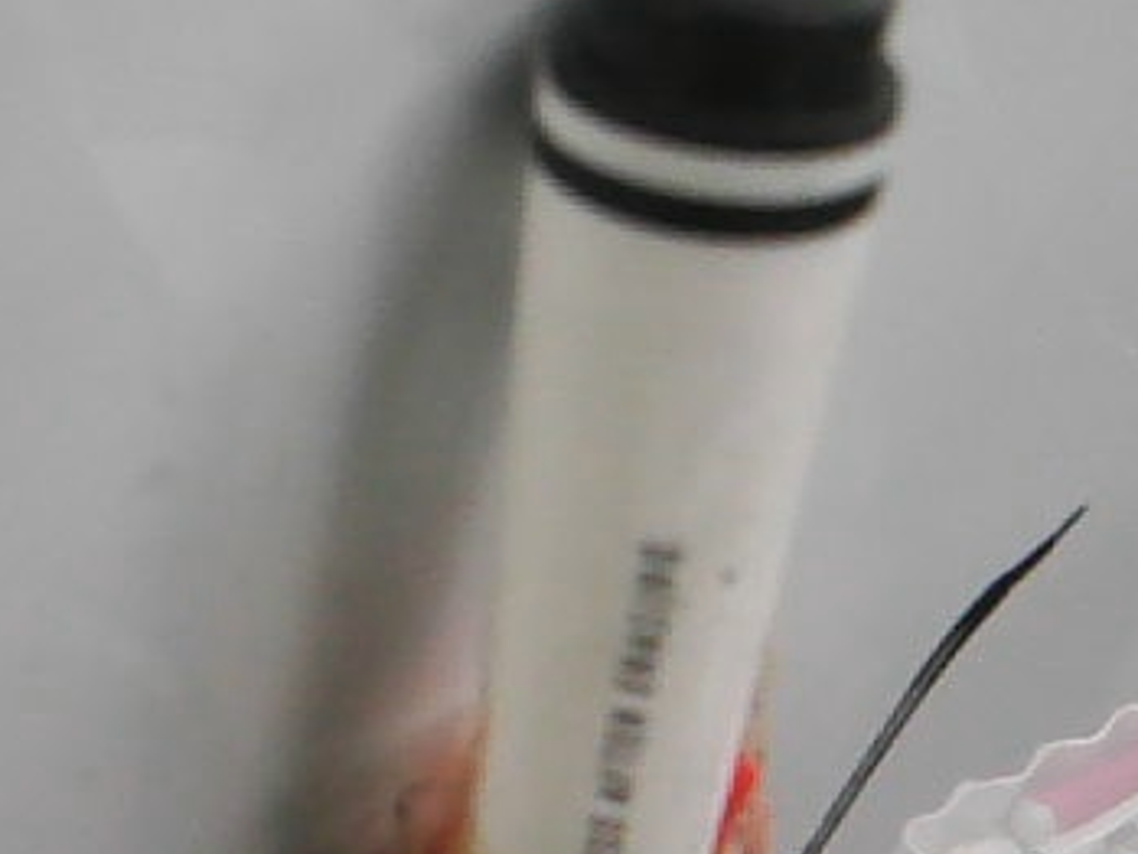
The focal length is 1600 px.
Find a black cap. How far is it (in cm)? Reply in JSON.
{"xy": [712, 27], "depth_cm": 6.6}
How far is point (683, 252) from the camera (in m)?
0.07
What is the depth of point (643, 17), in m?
0.07
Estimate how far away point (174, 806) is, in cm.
10.0
